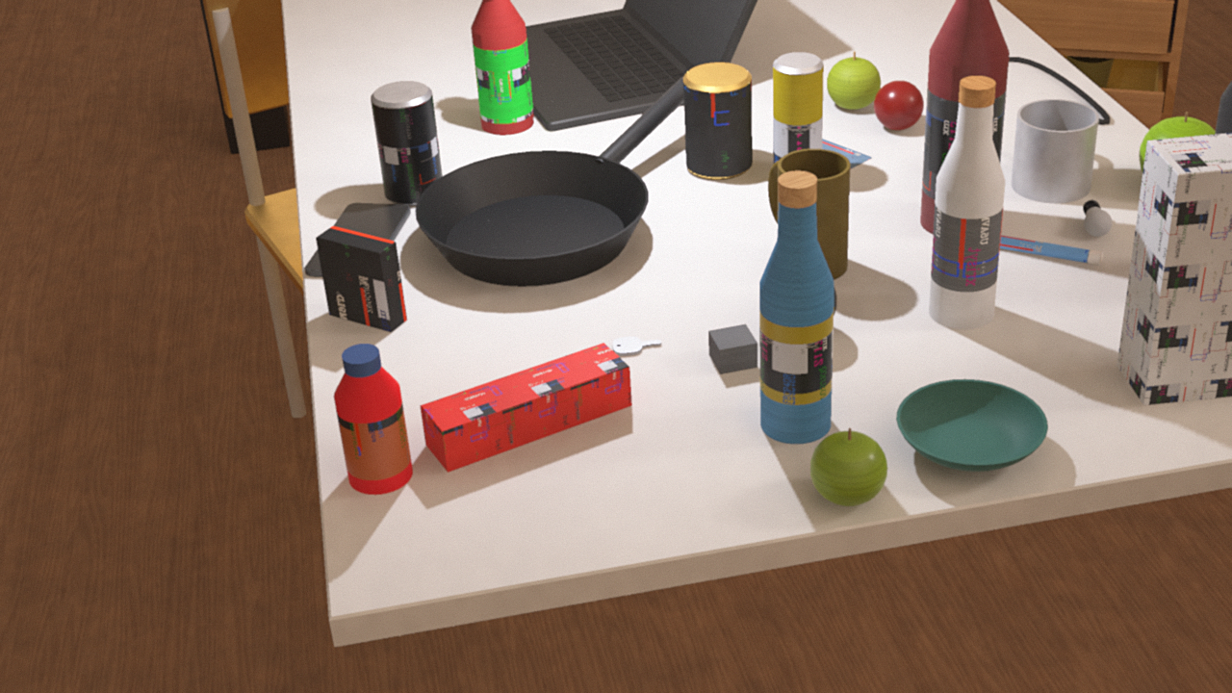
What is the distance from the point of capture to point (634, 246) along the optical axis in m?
1.637

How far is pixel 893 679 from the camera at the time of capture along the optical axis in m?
2.410

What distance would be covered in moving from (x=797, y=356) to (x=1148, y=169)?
0.322 metres

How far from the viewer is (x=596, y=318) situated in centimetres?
152.3

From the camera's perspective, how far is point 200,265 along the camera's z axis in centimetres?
362.4

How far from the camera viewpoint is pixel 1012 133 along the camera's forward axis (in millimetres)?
1813

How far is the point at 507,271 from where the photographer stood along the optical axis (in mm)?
1560

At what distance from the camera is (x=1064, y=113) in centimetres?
169.3

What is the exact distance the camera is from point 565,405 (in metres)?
1.357

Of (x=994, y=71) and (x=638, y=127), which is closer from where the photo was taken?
(x=994, y=71)

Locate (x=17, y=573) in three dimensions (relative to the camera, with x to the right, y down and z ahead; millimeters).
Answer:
(-1023, 388, 2734)

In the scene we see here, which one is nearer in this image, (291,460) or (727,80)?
(727,80)

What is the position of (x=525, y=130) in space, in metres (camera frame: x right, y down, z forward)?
(-0.107, -0.255, 1.888)

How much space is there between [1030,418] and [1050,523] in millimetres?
1453

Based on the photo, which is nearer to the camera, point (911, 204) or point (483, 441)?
point (483, 441)

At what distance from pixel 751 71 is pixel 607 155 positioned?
363 mm

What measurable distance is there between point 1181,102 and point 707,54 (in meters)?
2.513
